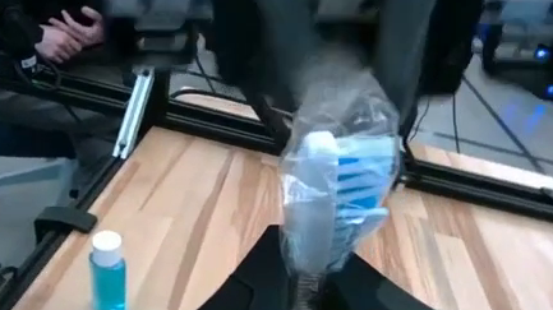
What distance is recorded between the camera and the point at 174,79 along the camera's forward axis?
80.4cm

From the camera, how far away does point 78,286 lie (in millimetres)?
394

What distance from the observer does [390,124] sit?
0.08 m

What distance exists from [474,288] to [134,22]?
1.724 feet

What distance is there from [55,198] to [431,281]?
1638 mm

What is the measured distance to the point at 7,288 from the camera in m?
0.36

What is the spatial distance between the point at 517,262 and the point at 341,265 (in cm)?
63.0

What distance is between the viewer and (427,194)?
70.0 cm

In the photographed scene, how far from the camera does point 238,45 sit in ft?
0.47

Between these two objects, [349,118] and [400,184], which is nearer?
[349,118]

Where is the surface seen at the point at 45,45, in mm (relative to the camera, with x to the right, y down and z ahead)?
(-399, -189, 705)

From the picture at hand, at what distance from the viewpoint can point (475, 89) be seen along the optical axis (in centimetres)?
452.2

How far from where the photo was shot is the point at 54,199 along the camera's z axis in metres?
1.71

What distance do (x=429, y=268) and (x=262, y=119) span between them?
0.33 m

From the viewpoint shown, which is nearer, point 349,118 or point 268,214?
point 349,118

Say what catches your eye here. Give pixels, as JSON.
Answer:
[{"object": "person", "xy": [27, 5]}]

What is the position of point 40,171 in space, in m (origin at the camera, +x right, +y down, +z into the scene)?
(-0.964, 0.068, 1.643)

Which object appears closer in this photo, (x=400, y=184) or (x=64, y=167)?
(x=400, y=184)
